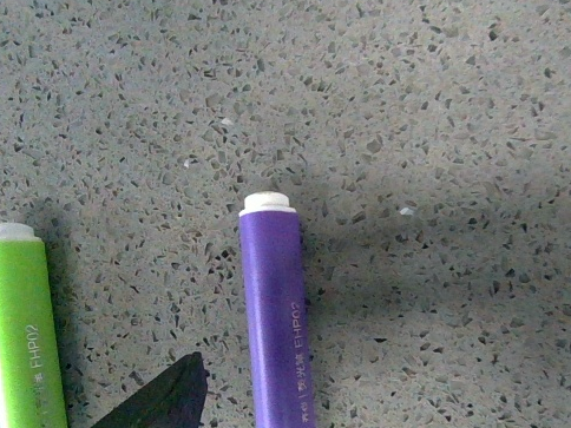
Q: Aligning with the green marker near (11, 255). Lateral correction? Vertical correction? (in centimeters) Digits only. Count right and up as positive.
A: [-9.9, +1.1]
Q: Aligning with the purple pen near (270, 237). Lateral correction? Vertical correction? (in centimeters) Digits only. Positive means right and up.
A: [-2.7, +1.9]
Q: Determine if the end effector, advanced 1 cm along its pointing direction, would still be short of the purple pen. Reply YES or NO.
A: YES
